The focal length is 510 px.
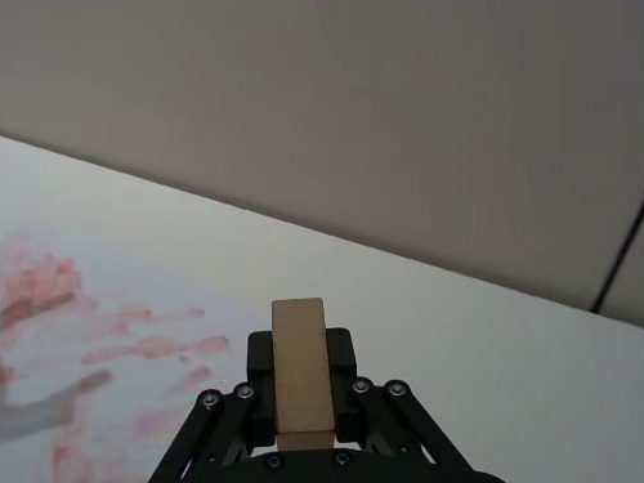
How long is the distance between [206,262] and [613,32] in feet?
1.053

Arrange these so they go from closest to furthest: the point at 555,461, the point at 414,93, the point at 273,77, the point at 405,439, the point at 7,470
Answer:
the point at 405,439 < the point at 7,470 < the point at 555,461 < the point at 414,93 < the point at 273,77

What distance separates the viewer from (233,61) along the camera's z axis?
1.342 ft

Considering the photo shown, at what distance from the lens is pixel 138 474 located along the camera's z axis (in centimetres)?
27.6

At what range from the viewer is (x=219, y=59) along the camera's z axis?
1.357ft

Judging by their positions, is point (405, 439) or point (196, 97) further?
point (196, 97)

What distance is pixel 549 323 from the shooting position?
1.237ft

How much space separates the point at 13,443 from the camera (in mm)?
284

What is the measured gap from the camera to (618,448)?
0.309 m

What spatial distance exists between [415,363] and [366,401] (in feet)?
0.694

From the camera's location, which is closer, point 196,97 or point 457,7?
point 457,7

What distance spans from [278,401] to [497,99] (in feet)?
0.919

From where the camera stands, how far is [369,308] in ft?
1.250

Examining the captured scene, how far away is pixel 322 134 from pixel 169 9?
167 mm

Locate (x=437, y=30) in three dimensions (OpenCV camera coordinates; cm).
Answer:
(7.8, -14.3, 34.0)

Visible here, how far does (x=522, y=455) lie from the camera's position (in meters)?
0.302

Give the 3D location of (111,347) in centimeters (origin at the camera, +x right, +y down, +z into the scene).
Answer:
(-14.4, 7.2, 34.0)

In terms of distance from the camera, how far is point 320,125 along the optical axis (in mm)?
409

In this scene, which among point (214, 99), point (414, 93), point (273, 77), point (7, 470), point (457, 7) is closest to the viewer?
point (7, 470)

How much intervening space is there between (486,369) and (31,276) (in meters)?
0.345

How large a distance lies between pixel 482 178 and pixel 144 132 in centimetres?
31.8

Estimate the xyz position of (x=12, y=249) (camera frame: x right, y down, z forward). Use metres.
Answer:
(-0.261, 0.007, 0.409)

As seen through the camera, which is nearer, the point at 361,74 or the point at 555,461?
the point at 555,461
